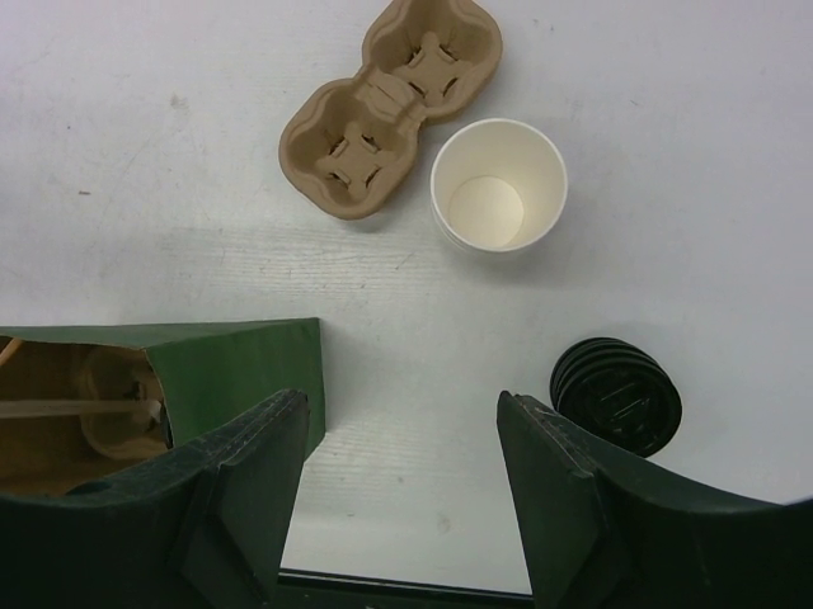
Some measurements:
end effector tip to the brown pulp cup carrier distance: 39.4 cm.
